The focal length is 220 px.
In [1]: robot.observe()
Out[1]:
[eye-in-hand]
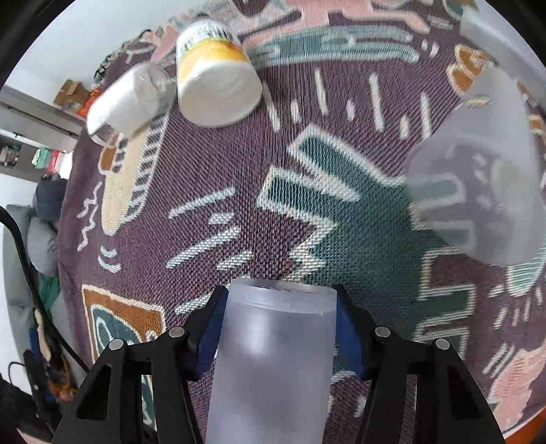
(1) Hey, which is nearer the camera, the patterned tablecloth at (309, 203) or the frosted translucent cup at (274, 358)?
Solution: The frosted translucent cup.
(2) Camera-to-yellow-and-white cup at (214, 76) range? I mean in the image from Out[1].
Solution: About 12 centimeters from the camera.
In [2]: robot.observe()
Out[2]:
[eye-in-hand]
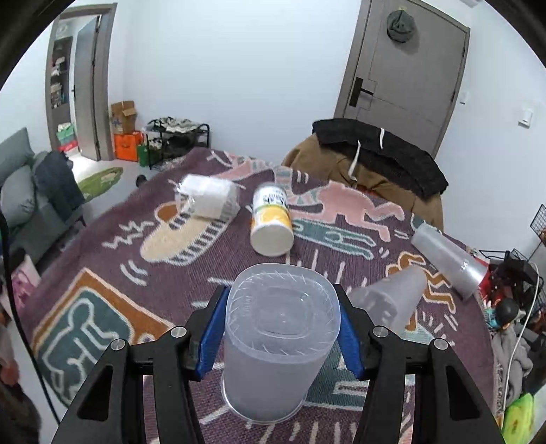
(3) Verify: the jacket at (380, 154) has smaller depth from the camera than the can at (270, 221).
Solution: no
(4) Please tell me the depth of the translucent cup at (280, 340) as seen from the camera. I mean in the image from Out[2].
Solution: I'd estimate 8 centimeters.
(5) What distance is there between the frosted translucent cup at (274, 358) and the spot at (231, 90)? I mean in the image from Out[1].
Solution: I'd say 17 centimeters.
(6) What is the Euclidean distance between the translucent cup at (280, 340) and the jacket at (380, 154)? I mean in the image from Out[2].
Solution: Just about 69 centimeters.
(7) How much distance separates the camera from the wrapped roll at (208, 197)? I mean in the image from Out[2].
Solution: It's 35 centimeters away.
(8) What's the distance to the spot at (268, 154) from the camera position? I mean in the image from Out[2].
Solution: About 183 centimeters from the camera.
